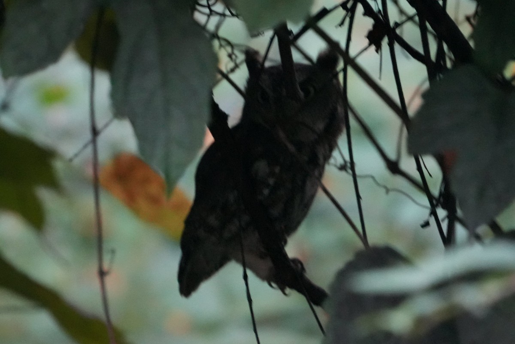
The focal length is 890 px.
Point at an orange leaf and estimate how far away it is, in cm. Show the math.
Location: (145, 193)
Endpoints: (108, 163), (183, 224)
Span in the image = sqrt((183 - 108)^2 + (224 - 163)^2) = 97 px
Physical span: about 8.5 cm
Depth = focal length * physical span / span in the image = 890 * 8.5 / 97 = 78.0 cm
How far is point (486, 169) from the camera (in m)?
0.450
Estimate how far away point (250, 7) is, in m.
0.443
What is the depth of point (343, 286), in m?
0.481
